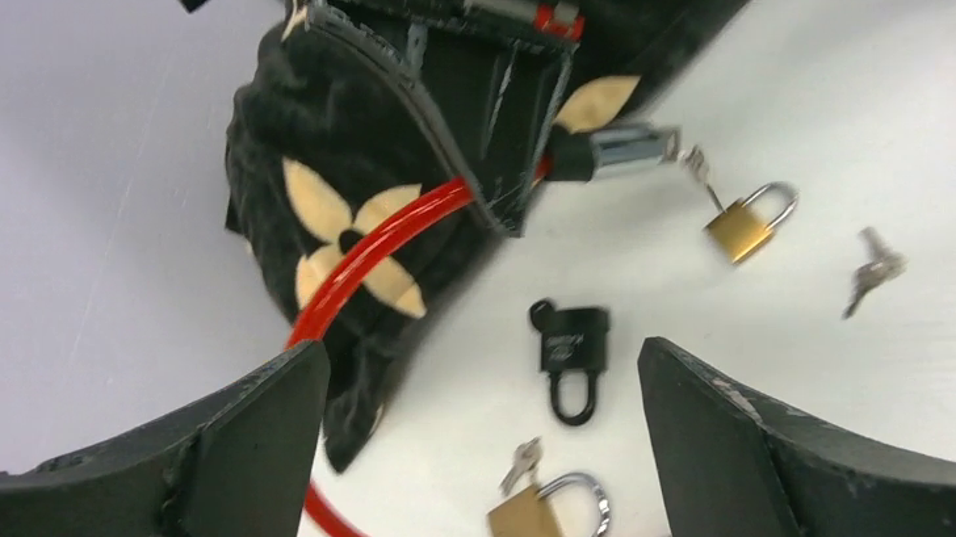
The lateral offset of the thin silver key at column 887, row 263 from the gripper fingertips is 23.6 cm right.
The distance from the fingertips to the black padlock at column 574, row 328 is 29.1 cm.
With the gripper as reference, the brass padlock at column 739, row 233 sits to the right.
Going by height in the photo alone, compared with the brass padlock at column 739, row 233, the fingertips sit lower.
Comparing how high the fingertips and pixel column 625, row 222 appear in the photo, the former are lower.
